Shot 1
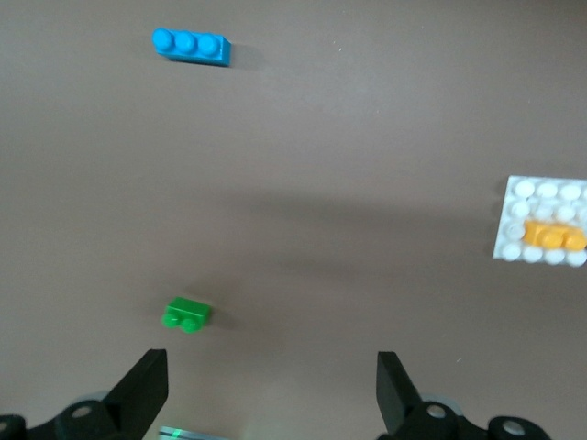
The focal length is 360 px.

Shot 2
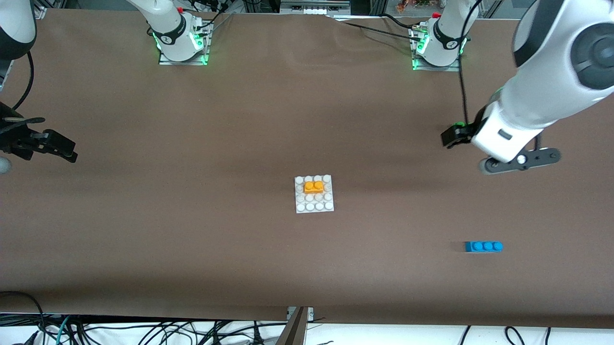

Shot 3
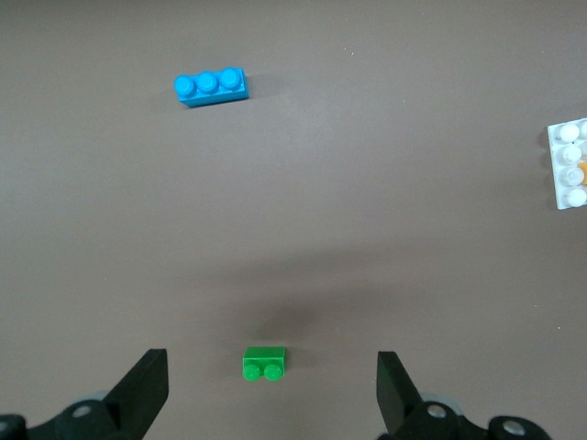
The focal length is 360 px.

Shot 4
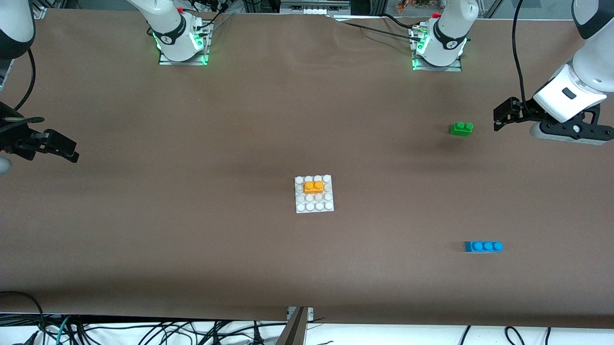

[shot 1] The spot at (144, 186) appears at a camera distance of 22.7 in.
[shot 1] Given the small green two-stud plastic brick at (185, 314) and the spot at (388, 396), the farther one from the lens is the small green two-stud plastic brick at (185, 314).
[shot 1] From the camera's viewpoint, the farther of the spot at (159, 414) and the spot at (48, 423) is the spot at (159, 414).
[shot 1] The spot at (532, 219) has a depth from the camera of 20.5 in.
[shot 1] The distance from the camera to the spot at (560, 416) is 23.9 in.
